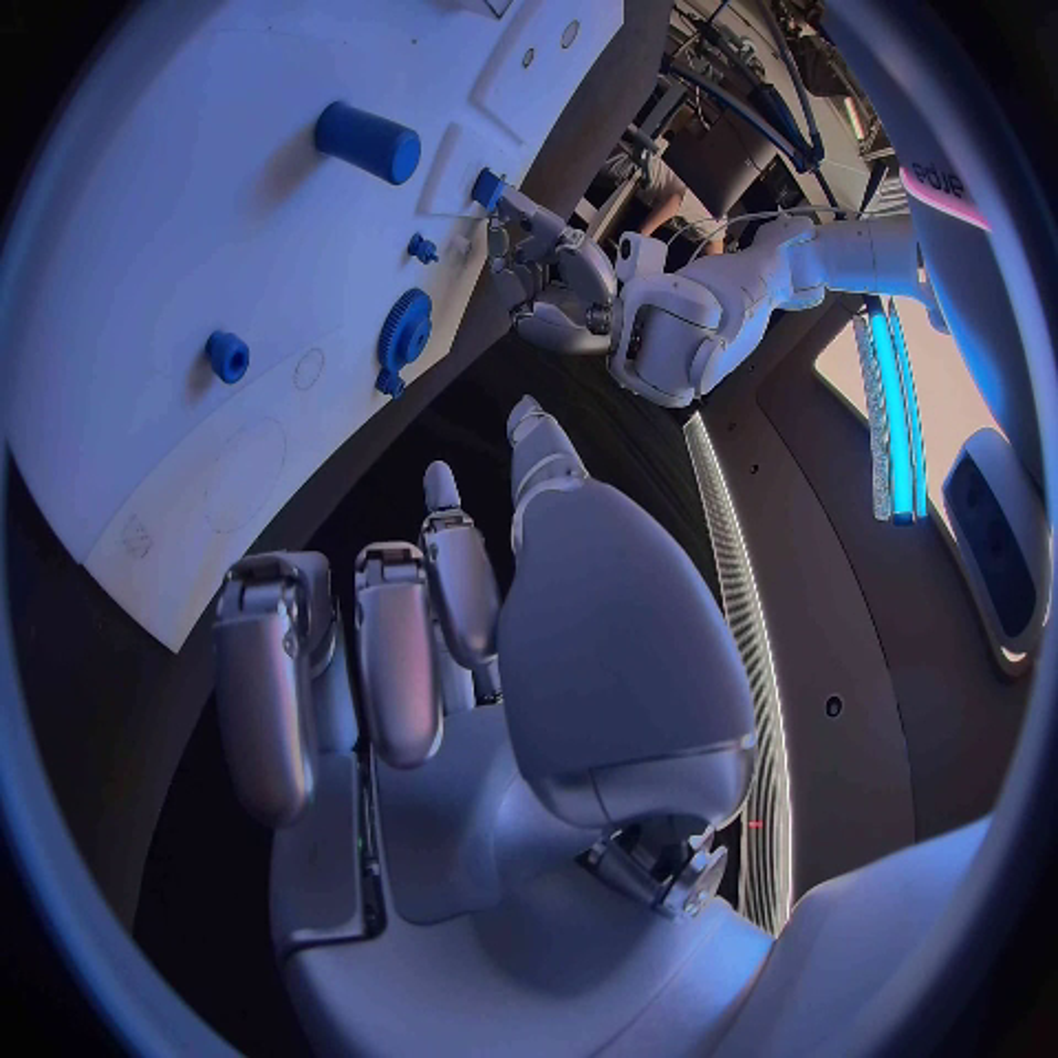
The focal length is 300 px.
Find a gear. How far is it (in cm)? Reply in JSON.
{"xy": [402, 338], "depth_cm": 20.0}
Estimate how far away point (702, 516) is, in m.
1.81
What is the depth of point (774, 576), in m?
1.16
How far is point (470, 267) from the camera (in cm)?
26.6
